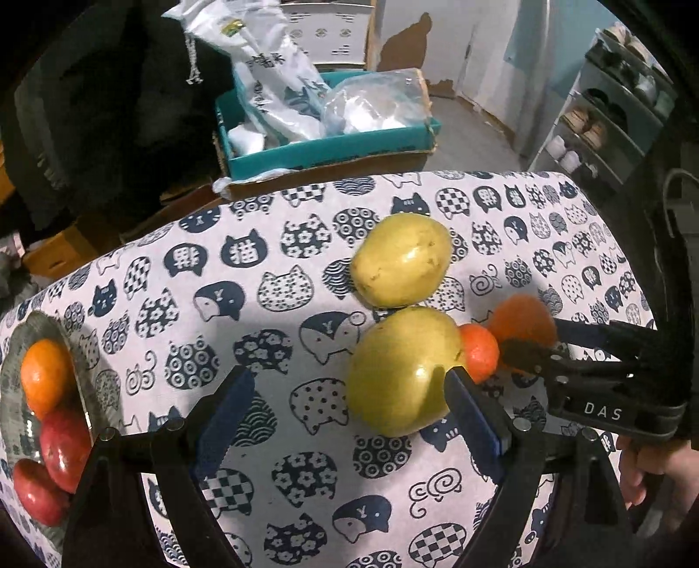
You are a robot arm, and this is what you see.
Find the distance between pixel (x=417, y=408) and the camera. 5.0 inches
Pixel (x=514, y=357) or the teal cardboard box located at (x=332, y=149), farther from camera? The teal cardboard box located at (x=332, y=149)
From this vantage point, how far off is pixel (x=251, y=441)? 5.6 inches
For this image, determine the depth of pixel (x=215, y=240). 7.8 inches
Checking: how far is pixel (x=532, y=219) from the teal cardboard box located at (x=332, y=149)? 11.0 inches
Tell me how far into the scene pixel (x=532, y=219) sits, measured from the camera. 10.3 inches
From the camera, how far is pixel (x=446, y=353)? 5.1 inches
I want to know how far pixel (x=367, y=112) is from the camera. 14.2 inches
